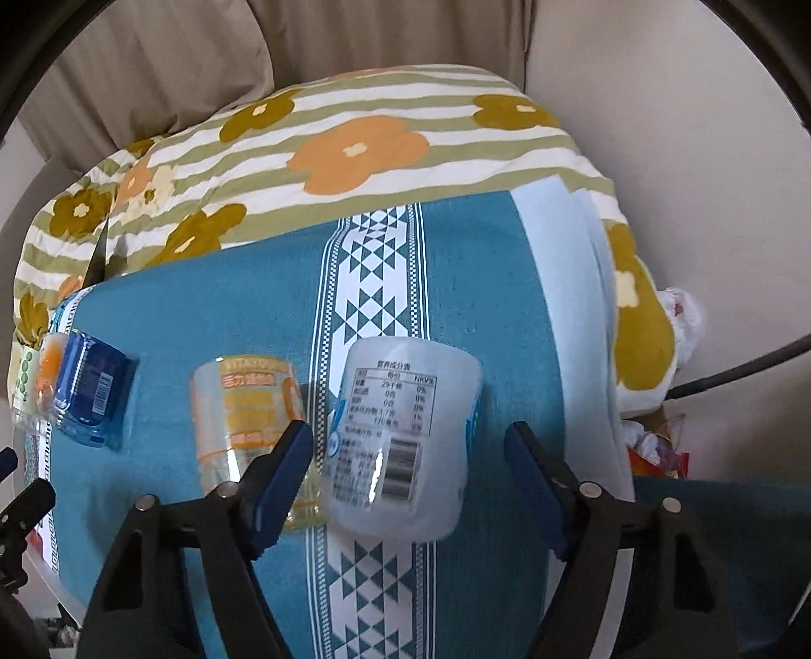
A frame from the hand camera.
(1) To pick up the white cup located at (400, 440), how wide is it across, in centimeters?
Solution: 5.1 centimeters.
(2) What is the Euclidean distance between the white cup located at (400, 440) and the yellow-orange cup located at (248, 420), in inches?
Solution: 2.5 inches.
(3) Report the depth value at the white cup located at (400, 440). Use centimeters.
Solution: 10.1 centimeters.
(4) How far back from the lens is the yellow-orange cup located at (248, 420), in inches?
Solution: 4.4 inches.
